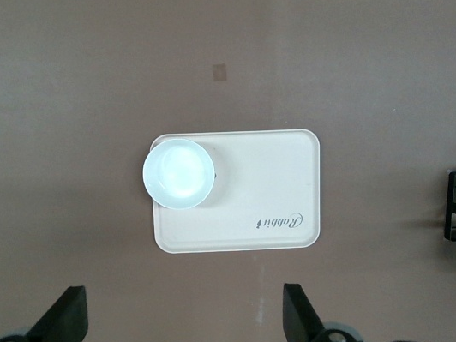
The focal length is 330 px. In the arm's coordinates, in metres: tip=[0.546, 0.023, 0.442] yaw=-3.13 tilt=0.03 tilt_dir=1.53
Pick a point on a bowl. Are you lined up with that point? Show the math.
Bowl: at (179, 168)
Where the gripper would land: (202, 172)
Error right in the picture ~ -0.040 m
Error up in the picture ~ 0.008 m
Picture right, in the arm's axes = (cos(yaw), sin(yaw)) = (cos(-3.13), sin(-3.13)) = (-1.000, -0.012)
Picture up, in the arm's axes = (-sin(yaw), cos(yaw)) = (0.012, -1.000)
Move = error right * picture right + error up * picture up = -0.040 * (-1.000, -0.012) + 0.008 * (0.012, -1.000) = (0.040, -0.008) m
New position = tip + move = (0.546, 0.023) + (0.040, -0.008) = (0.586, 0.015) m
Length of the move = sqrt(0.040**2 + (-0.008)**2) = 0.041 m
Lined up (within 0.02 m)? 0.041 >= 0.02, so no
